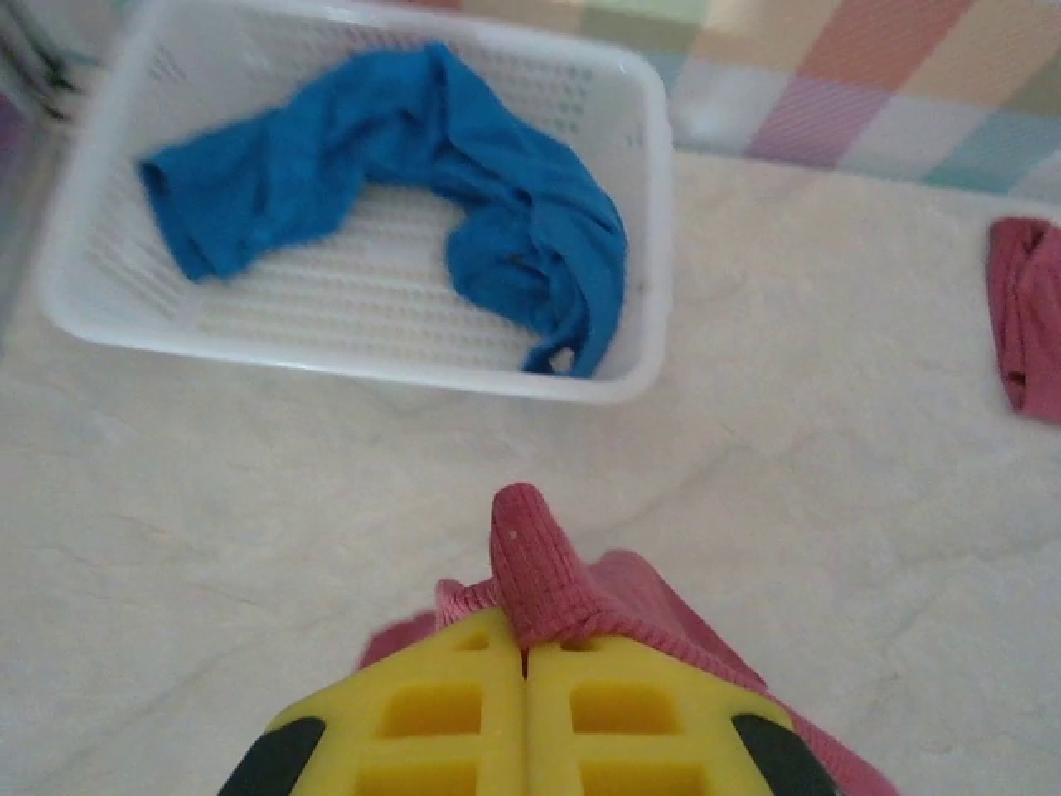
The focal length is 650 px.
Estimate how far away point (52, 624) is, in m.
0.386
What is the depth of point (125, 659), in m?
0.385
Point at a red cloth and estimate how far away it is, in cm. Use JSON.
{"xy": [1025, 244], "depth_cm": 55.6}
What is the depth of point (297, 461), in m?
0.437
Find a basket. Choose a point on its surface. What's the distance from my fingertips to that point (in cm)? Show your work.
Where the fingertips would meet: pixel (526, 646), depth ≈ 9.3 cm
Basket: pixel (362, 302), depth ≈ 47.3 cm
Ahead = object depth − fingertip depth = 47.3 − 9.3 = 38.0 cm
Right of the fingertips ≈ -11.6 cm
Down from the fingertips ≈ -10.6 cm
Total distance = √(ahead² + right² + down²) = √(38.0² + (-11.6)² + (-10.6)²) = 41.1 cm
